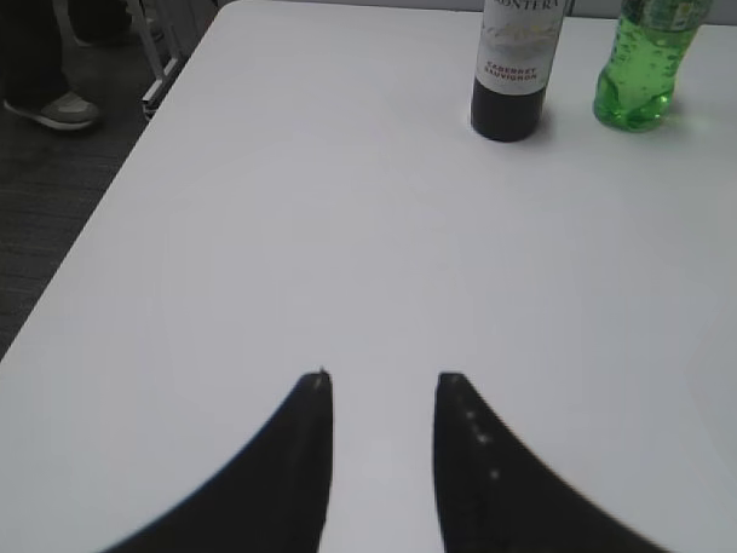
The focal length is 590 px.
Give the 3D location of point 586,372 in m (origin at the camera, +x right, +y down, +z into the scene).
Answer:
(0.139, 0.061, 0.382)

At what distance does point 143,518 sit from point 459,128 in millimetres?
399

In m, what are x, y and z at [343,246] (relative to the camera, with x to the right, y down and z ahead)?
(-0.020, -0.024, 0.462)

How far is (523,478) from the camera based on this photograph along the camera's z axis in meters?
0.081

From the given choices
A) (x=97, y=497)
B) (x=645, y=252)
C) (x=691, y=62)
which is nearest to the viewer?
(x=97, y=497)

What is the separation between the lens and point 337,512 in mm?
338

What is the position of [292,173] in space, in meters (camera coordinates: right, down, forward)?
(-0.067, -0.090, 0.518)

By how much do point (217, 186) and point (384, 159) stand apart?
147 mm

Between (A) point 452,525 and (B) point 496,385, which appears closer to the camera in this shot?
(A) point 452,525

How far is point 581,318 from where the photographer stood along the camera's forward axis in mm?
407

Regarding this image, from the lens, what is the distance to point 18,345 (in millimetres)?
420

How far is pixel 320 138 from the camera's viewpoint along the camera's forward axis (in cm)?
54.7

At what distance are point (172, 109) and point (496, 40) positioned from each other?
0.321m

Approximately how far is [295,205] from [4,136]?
1.549 metres

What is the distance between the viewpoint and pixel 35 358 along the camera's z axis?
16.25 inches

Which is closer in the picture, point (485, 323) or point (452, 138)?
point (485, 323)

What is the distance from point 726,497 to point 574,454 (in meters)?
0.081

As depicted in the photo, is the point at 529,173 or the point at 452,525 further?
the point at 529,173

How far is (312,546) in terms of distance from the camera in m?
0.099

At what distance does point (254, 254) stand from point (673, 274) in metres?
0.309

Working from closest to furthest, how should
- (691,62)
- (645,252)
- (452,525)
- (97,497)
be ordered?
(452,525) < (97,497) < (645,252) < (691,62)

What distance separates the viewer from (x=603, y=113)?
53.0 cm

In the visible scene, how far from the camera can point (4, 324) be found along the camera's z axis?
125.5 centimetres
